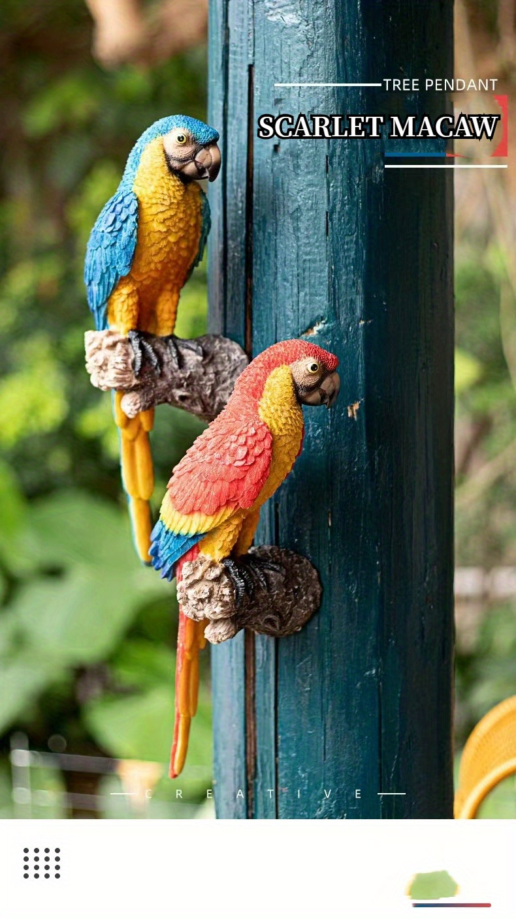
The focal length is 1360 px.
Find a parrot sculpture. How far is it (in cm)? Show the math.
Location: (151, 269)
Edges: (140, 556), (173, 115)
Span in the image = √((173 - 140)² + (556 - 115)²) = 442 px
True span ≈ 29.5 cm
Depth = focal length · true span / span in the image = 1360 · 29.5 / 442 = 90.8 cm
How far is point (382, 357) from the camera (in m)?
0.905
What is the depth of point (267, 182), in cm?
91.9
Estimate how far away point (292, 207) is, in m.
0.907
